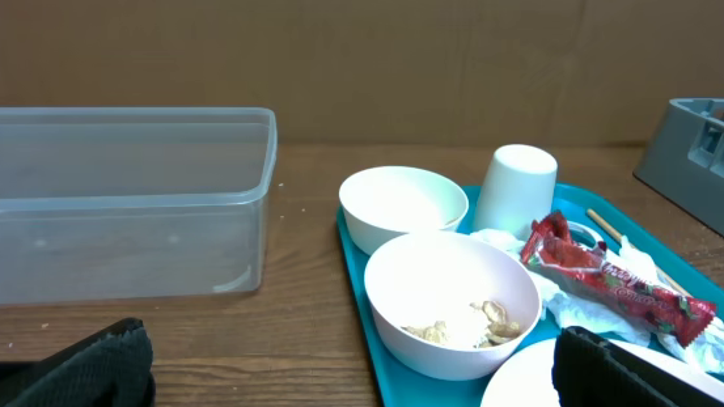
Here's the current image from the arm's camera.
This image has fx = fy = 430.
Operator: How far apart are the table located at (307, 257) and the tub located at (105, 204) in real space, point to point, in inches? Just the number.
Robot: 6.8
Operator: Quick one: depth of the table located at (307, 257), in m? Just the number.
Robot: 0.388
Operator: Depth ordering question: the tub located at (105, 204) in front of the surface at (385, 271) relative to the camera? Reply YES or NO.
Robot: YES
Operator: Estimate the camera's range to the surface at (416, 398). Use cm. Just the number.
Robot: 26.9
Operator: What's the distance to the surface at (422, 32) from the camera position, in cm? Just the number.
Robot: 54.8
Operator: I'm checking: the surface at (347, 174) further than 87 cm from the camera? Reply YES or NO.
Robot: NO
